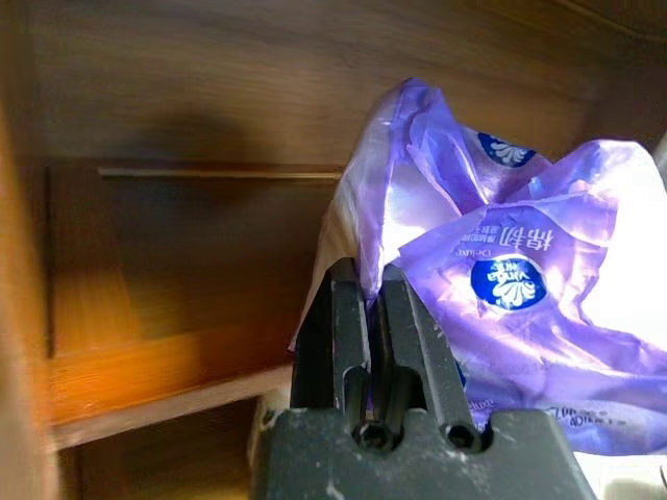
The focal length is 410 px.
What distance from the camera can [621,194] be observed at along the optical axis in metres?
0.132

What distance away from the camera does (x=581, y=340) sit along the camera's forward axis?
0.111m

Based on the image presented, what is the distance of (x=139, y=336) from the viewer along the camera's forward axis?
15.1 centimetres

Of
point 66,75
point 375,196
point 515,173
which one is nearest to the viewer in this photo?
point 375,196

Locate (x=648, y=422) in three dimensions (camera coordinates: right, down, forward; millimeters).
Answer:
(82, 44, 105)

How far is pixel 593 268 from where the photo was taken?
0.122 meters

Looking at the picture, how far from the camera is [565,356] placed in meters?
0.107

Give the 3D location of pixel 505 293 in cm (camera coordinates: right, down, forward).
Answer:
(5.0, 1.2, 11.8)

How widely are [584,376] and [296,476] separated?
85 millimetres

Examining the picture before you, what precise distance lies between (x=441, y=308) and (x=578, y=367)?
0.122 feet

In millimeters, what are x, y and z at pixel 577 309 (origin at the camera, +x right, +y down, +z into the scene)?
(70, 17, 116)

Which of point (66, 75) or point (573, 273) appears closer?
point (573, 273)

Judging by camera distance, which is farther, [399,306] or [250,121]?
[250,121]

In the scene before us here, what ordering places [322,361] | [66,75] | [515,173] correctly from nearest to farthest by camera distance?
1. [322,361]
2. [515,173]
3. [66,75]

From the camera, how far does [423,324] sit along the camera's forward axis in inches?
3.25

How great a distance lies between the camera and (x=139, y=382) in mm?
135

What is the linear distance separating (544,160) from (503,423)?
0.382 ft

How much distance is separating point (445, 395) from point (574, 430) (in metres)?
0.065

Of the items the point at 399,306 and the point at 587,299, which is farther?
the point at 587,299

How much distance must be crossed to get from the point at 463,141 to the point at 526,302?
0.056m

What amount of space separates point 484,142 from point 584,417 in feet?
0.314

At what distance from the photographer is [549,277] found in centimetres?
12.1

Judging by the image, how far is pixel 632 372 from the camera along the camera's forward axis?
10.6cm
